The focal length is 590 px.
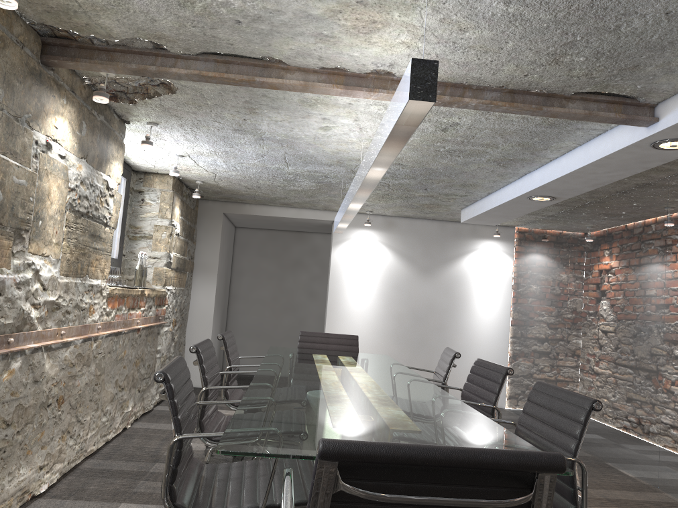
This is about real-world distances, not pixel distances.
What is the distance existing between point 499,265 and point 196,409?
5.44m

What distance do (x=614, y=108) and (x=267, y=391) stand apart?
209 cm

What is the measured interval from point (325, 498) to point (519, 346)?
19.5 ft

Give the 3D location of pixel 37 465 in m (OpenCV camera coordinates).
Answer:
(-1.47, 1.03, 2.90)

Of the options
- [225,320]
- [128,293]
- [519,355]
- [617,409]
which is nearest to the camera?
[128,293]

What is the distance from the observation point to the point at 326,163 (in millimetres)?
4618

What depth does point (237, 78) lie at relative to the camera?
269 cm

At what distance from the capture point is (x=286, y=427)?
1764mm

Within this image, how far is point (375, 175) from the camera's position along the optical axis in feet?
8.18

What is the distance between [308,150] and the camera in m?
4.25

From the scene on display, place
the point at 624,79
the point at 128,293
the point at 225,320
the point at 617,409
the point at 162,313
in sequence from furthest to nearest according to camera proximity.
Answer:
the point at 225,320, the point at 162,313, the point at 617,409, the point at 128,293, the point at 624,79

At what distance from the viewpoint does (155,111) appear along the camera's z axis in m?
3.60

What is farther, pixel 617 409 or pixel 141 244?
pixel 141 244

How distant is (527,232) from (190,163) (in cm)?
385

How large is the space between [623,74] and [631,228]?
2.41 meters

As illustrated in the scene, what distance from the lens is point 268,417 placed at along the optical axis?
1879 millimetres

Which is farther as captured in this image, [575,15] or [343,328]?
[343,328]

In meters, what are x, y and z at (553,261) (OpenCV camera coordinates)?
(2.16, 0.07, 5.98)

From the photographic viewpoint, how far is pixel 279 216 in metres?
6.95

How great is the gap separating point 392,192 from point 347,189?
0.43m

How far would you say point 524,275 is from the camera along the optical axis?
673 cm

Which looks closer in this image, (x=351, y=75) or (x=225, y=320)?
(x=351, y=75)

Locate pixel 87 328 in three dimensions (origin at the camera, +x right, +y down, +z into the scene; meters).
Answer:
(-1.44, 0.43, 3.41)
